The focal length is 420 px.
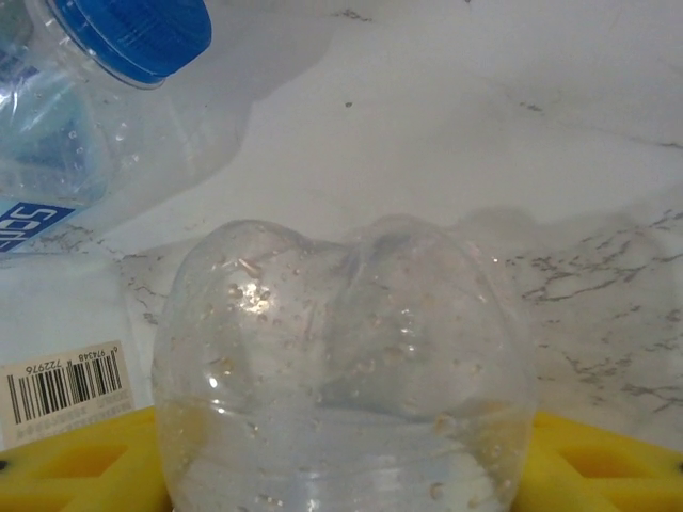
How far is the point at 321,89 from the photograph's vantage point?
0.367 ft

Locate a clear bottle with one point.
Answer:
(342, 352)

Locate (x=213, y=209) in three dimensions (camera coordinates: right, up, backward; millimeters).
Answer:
(-38, 15, -124)

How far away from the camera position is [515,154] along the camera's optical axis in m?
0.095

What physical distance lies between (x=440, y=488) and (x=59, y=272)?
0.480ft

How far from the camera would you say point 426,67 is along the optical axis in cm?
10.2

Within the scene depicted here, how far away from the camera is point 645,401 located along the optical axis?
8.6 cm

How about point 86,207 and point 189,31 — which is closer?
point 189,31

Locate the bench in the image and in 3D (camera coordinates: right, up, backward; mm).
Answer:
[534,128], at (43, 29, -94)

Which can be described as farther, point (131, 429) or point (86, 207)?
point (86, 207)

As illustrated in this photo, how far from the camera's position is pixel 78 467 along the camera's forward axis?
0.232 ft

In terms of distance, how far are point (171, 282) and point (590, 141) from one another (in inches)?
4.65

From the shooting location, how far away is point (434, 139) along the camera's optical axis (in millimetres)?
101

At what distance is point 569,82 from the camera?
91mm

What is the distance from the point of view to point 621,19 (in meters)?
0.088

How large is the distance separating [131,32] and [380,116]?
0.192ft

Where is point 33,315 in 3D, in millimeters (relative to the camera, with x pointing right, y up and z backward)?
(-113, -20, -152)

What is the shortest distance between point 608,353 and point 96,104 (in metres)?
0.165

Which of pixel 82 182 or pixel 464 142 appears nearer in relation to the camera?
pixel 464 142
